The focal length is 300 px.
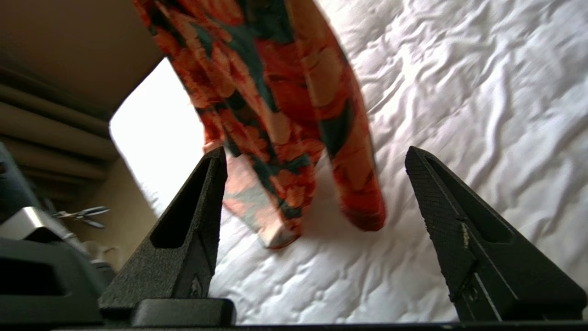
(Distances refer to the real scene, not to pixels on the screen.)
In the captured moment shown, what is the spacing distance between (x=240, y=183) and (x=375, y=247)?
0.334 meters

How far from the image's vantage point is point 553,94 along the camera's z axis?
550 mm

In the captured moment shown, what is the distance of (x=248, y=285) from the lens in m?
0.638

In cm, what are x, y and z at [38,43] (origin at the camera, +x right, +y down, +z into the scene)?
(-108.3, -51.7, 123.3)

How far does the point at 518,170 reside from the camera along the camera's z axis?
53.6 centimetres

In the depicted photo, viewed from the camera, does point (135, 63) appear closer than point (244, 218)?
No

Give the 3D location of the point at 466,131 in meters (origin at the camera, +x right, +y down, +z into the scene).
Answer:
(0.343, -0.068, 0.580)

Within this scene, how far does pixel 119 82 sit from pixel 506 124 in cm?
174.8

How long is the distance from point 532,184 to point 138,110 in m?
0.976

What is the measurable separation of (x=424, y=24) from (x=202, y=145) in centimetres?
60.4

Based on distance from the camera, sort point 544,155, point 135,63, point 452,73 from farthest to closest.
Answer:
1. point 135,63
2. point 452,73
3. point 544,155

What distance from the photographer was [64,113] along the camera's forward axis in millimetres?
1383

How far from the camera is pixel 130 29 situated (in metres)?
1.499

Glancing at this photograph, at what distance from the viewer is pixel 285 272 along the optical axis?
0.622 m

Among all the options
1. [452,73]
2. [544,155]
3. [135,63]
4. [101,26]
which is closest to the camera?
[544,155]

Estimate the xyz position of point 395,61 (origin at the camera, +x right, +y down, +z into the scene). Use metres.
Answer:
(0.231, -0.239, 0.666)

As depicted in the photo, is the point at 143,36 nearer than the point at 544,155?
No

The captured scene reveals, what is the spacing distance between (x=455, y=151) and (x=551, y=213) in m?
0.187

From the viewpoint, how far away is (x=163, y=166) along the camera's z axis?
2.566ft

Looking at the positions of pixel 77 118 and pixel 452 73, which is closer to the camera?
pixel 452 73

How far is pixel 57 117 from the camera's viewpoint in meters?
1.360

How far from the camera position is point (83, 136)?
4.755 feet

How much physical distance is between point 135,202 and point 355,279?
1329 millimetres
